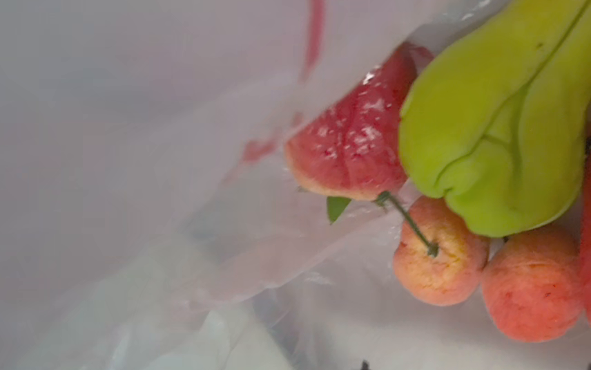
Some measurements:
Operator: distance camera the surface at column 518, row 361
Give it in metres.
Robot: 0.180 metres
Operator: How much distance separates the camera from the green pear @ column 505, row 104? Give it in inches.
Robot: 5.0 inches
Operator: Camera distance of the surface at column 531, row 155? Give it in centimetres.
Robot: 12.8 centimetres
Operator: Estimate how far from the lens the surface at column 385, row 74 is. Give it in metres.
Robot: 0.165 metres
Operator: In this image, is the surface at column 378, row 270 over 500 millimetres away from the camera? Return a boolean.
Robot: false
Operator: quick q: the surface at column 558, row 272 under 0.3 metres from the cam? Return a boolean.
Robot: true
